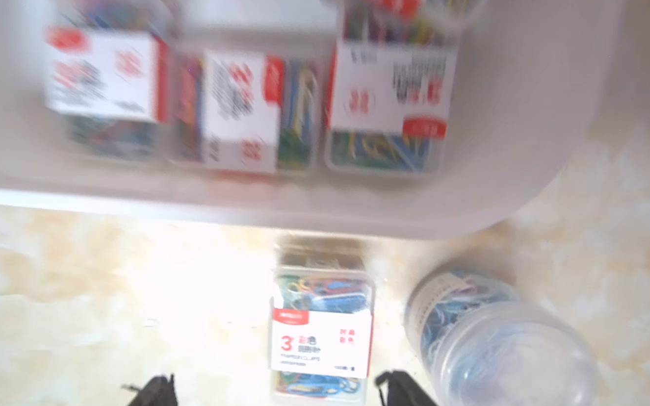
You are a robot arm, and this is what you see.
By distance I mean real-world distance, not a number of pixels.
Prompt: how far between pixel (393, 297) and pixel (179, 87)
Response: 0.153 meters

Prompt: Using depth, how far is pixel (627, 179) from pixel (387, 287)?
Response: 0.130 meters

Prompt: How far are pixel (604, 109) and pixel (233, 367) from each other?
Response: 0.235 meters

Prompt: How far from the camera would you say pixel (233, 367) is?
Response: 0.192 meters

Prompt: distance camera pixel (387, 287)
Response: 0.193 meters

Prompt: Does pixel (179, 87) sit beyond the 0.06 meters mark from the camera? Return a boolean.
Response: true

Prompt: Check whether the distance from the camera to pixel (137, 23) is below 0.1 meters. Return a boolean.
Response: false

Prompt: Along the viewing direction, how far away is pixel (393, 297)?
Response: 0.194 meters

